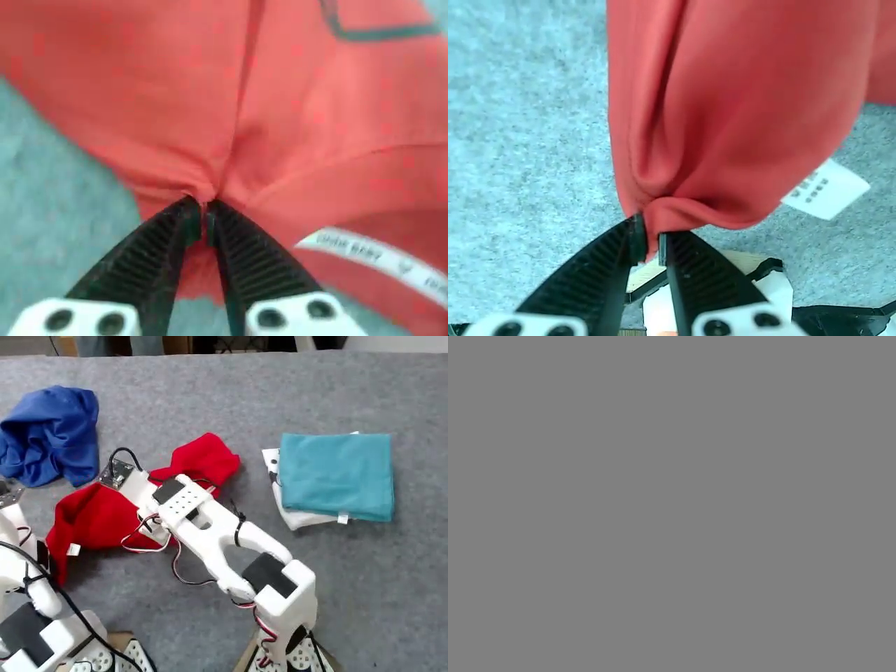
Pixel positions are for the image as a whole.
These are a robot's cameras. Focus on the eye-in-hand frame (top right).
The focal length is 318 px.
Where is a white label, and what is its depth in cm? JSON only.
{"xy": [826, 190], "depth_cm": 17.3}
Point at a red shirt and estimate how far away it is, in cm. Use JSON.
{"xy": [742, 105], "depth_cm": 12.0}
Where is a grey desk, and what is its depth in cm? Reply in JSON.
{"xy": [518, 140], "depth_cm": 13.3}
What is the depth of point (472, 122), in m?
0.126
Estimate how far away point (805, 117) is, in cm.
12.1
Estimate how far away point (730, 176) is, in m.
0.129
